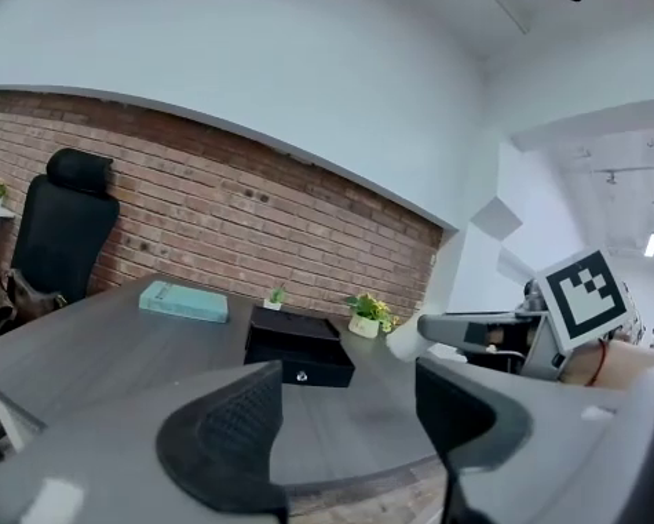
Which has the larger depth value, the surface at column 346, row 355 or the surface at column 277, row 236? Answer in a sentence.
The more distant is the surface at column 277, row 236.

Is the separation between the surface at column 178, row 160 and the camera under 1.9 metres? Write 1 for yes and 0 for no.
1

Estimate depth: the surface at column 433, row 226. (Unit: m) A rough figure will do. Tell me briefly.
Depth: 1.19 metres.

Give the depth of the surface at column 461, row 99 relative to the camera. (Unit: m) A rough figure will do. Tell me briefly.
1.04 metres.

